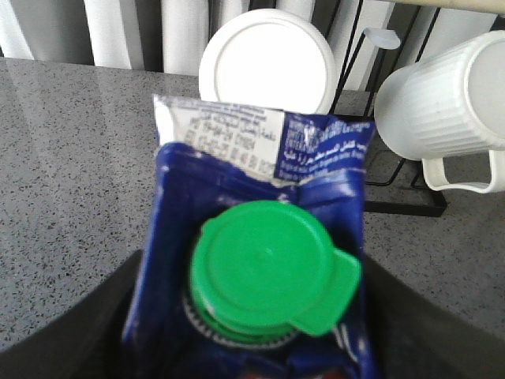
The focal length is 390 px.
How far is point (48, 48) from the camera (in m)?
0.46
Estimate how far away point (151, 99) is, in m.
0.44
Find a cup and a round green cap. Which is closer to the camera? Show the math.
Cup: pixel (440, 106), depth ≈ 25.1 cm
Round green cap: pixel (269, 274), depth ≈ 8.0 cm
Comparison: 8.0 < 25.1
Closer to the camera: round green cap
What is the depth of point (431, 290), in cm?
30.5
